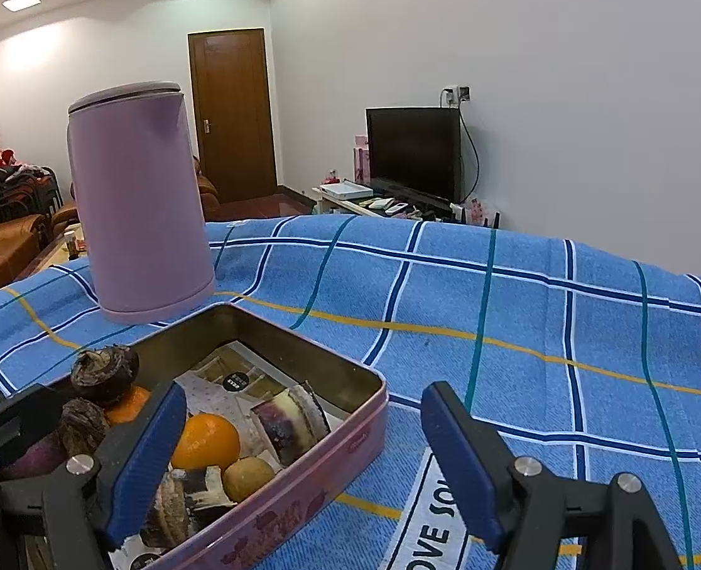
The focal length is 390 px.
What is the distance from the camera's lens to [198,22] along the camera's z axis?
3.299 meters

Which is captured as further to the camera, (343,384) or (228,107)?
(228,107)

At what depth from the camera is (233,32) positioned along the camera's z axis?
3.502 metres

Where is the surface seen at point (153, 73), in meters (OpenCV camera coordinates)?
(-2.047, -2.306, 3.296)

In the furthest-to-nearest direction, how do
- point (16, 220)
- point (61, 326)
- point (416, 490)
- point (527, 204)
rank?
1. point (16, 220)
2. point (527, 204)
3. point (61, 326)
4. point (416, 490)

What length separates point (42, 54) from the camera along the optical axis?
257.1 cm

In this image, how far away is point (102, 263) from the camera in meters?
0.320

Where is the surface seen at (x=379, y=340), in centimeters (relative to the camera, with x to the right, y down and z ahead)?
(2.3, 4.5, 30.8)

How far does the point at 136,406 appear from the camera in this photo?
0.598ft

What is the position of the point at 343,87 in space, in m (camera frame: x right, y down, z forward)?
(-0.016, -1.458, 2.600)

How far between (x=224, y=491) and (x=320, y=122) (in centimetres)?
329.1

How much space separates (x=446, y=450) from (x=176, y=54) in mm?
4531

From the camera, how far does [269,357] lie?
0.268 meters

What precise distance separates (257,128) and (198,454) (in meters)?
4.407

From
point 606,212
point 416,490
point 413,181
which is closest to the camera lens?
point 416,490

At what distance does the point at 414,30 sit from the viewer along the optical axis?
176.7cm

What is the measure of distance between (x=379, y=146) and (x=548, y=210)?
3.584ft

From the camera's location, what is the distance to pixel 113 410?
0.174 metres

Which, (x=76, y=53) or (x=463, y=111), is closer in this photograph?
(x=463, y=111)

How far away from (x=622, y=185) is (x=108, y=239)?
143.1 cm

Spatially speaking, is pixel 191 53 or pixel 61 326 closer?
pixel 61 326

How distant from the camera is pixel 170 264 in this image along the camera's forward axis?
33.9cm

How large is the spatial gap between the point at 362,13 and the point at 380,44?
0.338 m
